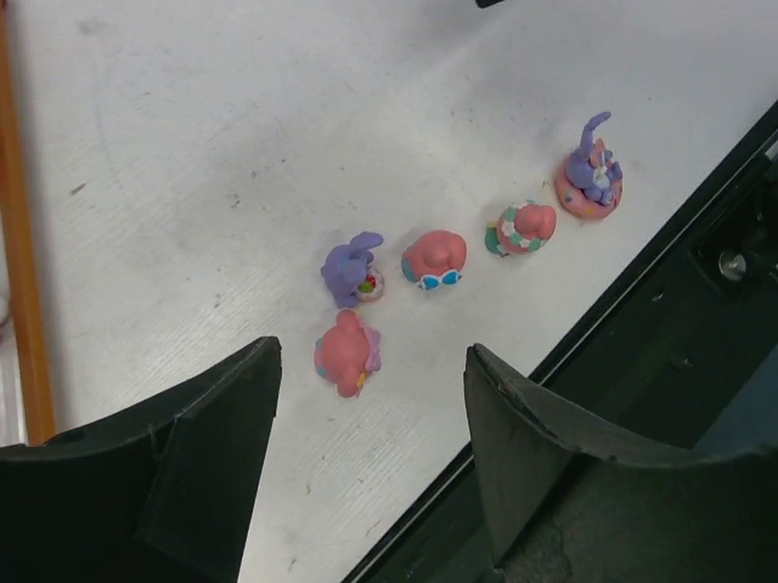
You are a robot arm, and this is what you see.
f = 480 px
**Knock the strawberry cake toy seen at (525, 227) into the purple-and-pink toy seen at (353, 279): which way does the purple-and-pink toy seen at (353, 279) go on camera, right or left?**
left

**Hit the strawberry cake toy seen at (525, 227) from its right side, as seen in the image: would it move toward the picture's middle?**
yes

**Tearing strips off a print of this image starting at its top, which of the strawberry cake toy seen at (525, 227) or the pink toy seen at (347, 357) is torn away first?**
the strawberry cake toy

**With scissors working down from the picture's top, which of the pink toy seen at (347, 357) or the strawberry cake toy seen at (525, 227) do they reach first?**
the strawberry cake toy

